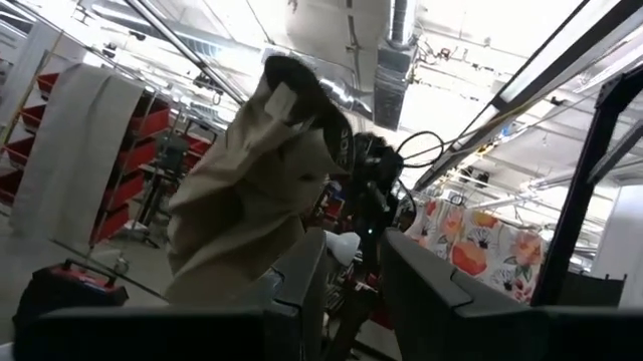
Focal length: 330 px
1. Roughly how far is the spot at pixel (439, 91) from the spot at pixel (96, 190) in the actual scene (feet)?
11.4ft
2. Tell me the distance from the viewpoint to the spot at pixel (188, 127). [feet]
17.3ft
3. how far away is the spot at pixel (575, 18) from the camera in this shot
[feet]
4.1ft
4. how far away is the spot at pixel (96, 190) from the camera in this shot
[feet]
9.3ft
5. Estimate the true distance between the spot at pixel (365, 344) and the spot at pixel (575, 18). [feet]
5.1ft
